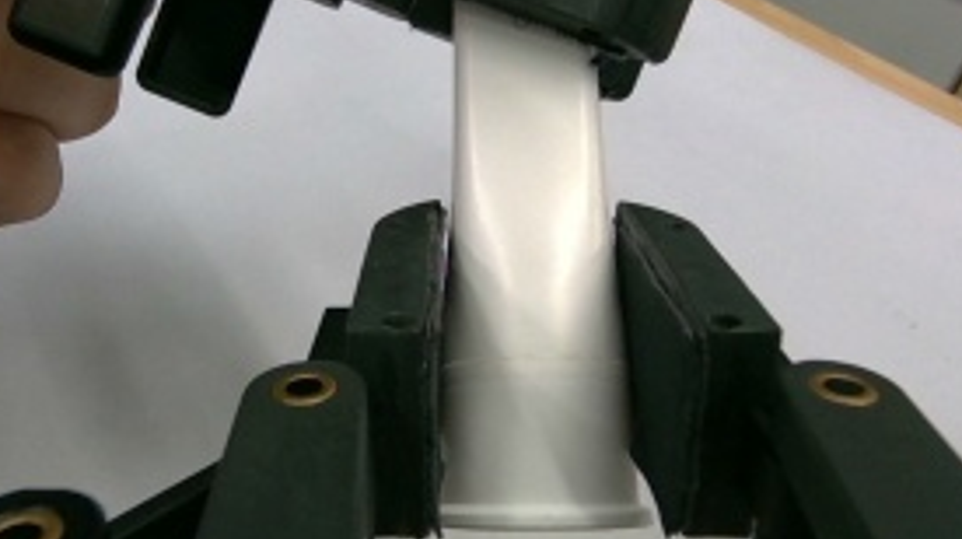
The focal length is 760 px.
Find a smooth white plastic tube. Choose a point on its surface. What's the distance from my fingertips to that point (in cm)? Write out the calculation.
Where the fingertips would meet: at (524, 260), depth ≈ 11.2 cm
Smooth white plastic tube: at (540, 474), depth ≈ 7.8 cm
Ahead = object depth - fingertip depth = 7.8 - 11.2 = -3.4 cm
Right of the fingertips ≈ -0.1 cm
Down from the fingertips ≈ 2.0 cm
Total distance = √(ahead² + right² + down²) = √((-3.4)² + (-0.1)² + 2.0²) = 3.9 cm
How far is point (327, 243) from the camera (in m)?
0.249
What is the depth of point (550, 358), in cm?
8.3
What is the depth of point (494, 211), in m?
0.089
